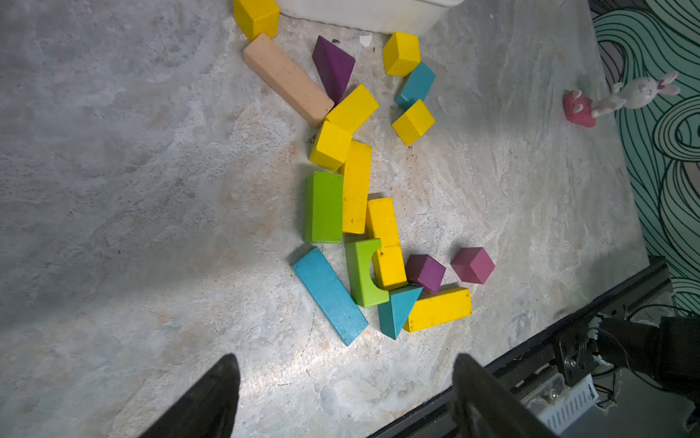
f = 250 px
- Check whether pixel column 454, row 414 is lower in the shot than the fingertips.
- Yes.
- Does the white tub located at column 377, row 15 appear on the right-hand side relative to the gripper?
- yes
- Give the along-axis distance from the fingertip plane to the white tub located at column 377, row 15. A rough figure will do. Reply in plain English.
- Ignoring sideways offset, the white tub located at column 377, row 15 is ahead of the fingertips along the gripper's axis by 27 cm.
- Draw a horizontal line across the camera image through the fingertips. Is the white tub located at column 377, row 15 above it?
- Yes.
